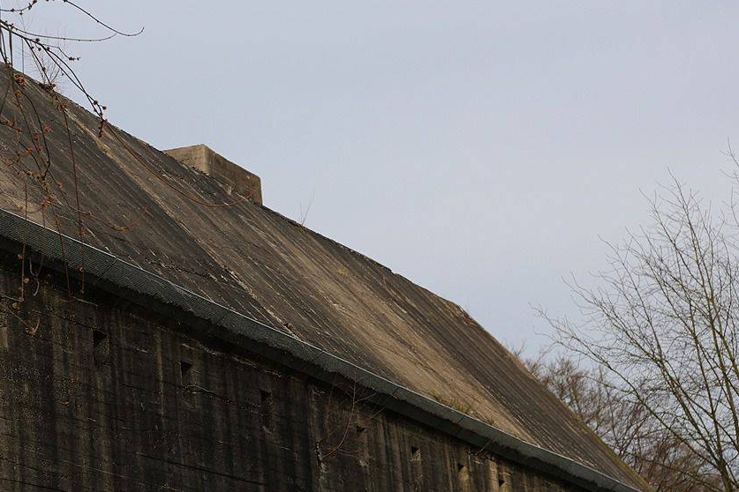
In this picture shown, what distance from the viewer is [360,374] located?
24.0 m

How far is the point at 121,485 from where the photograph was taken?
61.0ft

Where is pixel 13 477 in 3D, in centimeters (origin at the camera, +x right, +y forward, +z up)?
(-201, 1686, -131)

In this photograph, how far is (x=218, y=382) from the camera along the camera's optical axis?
21050 millimetres

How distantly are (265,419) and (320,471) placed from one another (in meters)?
1.19

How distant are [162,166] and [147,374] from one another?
974cm

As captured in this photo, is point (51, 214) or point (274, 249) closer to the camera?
point (51, 214)

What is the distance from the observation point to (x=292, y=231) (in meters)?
32.9

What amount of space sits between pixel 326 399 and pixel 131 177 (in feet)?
9.62

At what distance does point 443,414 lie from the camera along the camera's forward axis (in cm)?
2659

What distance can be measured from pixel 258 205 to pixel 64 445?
589 inches

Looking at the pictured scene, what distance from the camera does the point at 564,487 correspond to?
31784 mm

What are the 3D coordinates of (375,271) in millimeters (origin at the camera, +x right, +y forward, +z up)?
(76, 36662, -309)

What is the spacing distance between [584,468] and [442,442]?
4.90m

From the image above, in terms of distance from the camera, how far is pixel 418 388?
26.8m

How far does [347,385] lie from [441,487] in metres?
2.88

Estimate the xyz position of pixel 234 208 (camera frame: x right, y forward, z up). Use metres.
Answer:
(-1.37, 30.23, 0.38)

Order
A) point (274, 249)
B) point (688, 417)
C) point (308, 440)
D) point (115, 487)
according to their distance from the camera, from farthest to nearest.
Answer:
point (688, 417)
point (274, 249)
point (308, 440)
point (115, 487)

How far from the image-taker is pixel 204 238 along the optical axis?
25338 mm

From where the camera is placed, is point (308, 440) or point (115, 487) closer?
point (115, 487)

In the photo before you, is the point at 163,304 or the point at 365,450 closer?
the point at 163,304

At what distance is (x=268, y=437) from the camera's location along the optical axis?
72.0 feet

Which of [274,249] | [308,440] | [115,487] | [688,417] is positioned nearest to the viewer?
[115,487]
